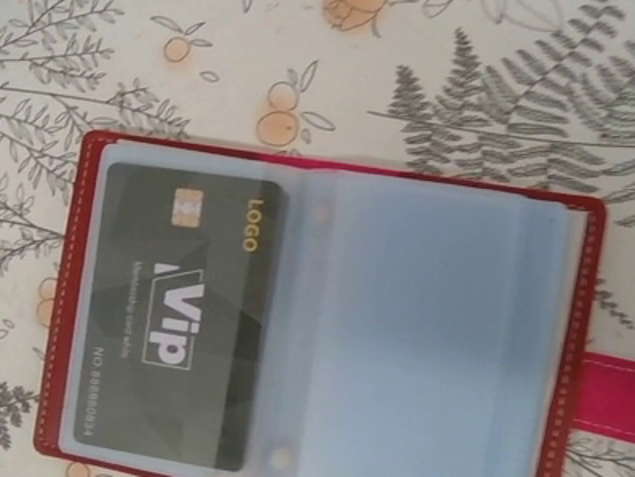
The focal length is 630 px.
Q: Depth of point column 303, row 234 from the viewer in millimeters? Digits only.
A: 183
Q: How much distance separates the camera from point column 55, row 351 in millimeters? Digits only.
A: 200
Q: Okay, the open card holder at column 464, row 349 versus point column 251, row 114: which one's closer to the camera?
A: open card holder at column 464, row 349
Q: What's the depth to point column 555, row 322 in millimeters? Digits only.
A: 169
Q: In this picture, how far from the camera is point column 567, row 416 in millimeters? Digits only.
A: 167
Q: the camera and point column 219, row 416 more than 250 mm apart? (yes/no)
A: no
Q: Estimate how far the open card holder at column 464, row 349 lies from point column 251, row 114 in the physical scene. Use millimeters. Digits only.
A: 96
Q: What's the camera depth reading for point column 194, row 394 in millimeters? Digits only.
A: 185
